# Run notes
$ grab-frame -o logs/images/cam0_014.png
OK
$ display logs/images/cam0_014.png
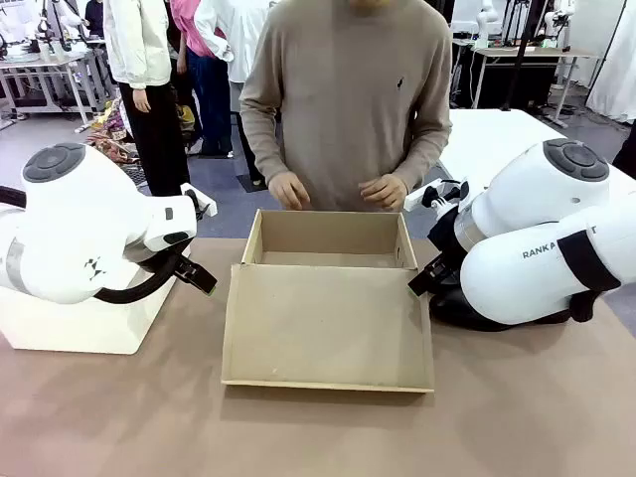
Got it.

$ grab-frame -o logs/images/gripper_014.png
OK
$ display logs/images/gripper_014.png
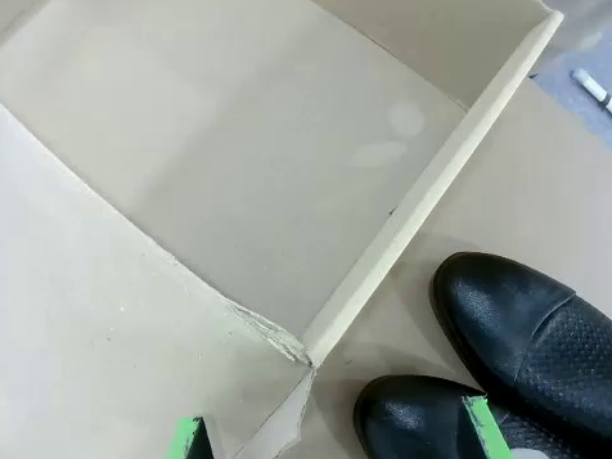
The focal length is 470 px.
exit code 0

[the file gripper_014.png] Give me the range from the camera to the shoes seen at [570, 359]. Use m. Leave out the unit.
0.220

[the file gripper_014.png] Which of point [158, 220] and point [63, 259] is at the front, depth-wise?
point [63, 259]

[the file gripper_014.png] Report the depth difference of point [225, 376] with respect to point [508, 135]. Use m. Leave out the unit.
-0.168

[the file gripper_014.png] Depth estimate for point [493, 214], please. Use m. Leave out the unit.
0.295

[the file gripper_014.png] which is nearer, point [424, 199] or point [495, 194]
point [424, 199]

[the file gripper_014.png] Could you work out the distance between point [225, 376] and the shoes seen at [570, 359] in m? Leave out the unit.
0.188

